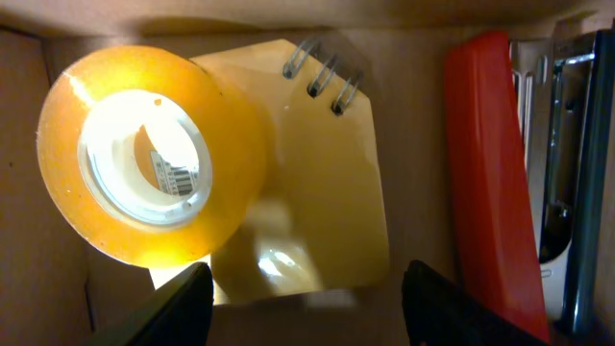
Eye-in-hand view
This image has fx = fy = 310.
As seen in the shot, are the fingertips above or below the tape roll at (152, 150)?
Below
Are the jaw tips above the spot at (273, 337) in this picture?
Yep
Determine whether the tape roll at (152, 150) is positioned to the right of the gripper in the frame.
Nope
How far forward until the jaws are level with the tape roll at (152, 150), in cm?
About 0.6 cm
